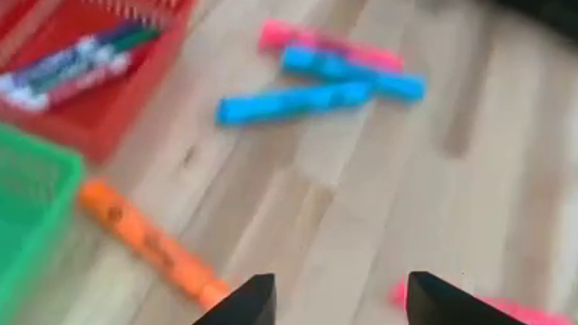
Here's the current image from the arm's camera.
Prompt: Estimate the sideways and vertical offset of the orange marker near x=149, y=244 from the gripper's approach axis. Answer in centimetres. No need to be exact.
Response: 10 centimetres left, 5 centimetres down.

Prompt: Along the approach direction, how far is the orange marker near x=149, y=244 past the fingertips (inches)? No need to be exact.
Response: 6 inches.

